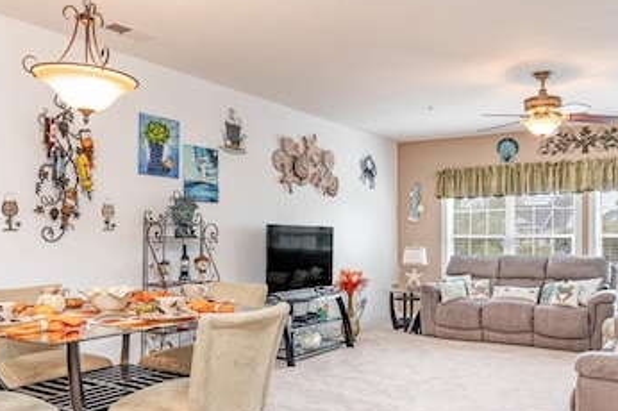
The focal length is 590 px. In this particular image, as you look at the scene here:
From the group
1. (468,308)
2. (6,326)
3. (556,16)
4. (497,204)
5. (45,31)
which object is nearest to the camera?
(6,326)

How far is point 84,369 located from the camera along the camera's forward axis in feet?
10.5

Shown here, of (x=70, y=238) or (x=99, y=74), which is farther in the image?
(x=70, y=238)

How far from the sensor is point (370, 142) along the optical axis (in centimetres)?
792

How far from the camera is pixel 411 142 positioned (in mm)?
8404

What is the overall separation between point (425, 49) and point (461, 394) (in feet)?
8.62

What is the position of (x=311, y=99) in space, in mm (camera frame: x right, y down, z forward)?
(48, -1066, 6071)

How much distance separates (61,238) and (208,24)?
182 cm

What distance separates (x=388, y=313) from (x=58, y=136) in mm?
5188

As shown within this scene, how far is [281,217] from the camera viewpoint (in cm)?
632

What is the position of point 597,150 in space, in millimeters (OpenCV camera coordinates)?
(3515, -667, 6861)

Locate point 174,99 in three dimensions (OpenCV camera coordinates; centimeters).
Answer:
(-112, -89, 525)

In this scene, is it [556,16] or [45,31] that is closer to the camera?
[556,16]

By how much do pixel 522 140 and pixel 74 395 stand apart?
254 inches

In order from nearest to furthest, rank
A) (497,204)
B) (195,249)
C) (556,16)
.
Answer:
(556,16)
(195,249)
(497,204)

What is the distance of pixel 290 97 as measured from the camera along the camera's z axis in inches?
237

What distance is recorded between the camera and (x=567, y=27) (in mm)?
3834

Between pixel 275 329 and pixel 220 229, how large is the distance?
10.9 feet

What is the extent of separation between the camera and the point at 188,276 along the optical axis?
524 centimetres

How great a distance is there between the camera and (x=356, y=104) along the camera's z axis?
6243mm

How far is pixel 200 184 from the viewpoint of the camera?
5.46m

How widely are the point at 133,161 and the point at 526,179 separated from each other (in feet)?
15.7

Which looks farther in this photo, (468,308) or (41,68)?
(468,308)
